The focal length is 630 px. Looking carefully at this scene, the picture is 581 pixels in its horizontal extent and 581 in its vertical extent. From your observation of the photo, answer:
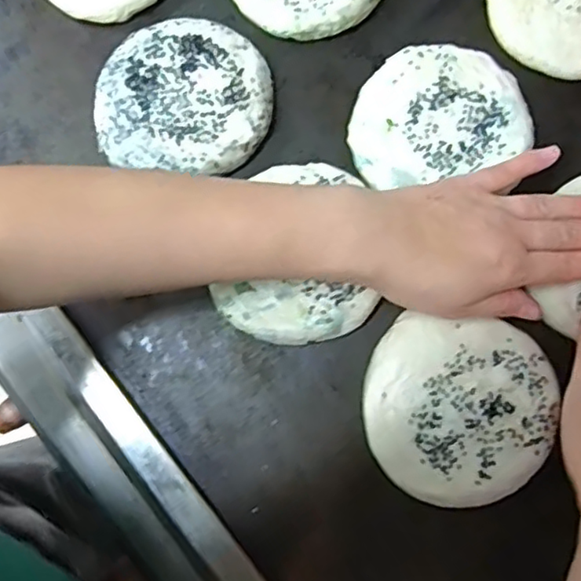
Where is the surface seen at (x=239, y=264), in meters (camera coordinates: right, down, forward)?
(-0.027, -0.013, 0.323)

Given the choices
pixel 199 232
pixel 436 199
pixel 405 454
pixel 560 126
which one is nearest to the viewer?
pixel 199 232

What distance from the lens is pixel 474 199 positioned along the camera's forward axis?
364 millimetres

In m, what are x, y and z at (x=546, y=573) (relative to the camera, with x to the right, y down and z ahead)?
(0.154, 0.171, 0.386)

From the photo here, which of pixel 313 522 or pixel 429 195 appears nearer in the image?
pixel 429 195

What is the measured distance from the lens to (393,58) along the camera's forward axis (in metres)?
0.432

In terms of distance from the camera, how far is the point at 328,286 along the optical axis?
1.339 ft

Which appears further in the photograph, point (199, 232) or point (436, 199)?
point (436, 199)

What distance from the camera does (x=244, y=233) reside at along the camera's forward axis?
31.9cm

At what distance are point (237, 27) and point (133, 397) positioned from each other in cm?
27.2

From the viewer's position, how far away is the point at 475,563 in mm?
398

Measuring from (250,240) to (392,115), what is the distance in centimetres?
16.8

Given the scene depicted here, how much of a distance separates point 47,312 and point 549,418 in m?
0.335

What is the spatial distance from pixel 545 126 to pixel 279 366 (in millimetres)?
254

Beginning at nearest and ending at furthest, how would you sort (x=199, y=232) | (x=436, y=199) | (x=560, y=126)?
(x=199, y=232)
(x=436, y=199)
(x=560, y=126)

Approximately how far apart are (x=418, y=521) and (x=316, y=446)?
79mm

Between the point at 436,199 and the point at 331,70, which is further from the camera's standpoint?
the point at 331,70

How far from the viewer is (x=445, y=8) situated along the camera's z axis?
457 millimetres

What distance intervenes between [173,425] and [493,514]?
0.212 meters

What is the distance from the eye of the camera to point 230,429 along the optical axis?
417mm

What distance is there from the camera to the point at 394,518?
408 millimetres

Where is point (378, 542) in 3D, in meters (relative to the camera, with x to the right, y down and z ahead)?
(0.056, 0.160, 0.407)

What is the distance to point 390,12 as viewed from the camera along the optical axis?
1.499 ft
